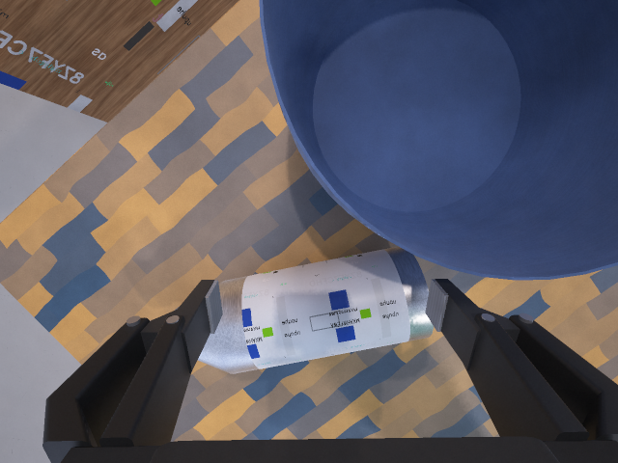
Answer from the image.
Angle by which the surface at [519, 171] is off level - 73 deg
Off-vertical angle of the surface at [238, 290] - 27 deg
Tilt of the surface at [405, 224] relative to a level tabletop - 75 deg
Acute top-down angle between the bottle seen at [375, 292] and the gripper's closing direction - 11 deg
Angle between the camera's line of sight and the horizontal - 83 deg
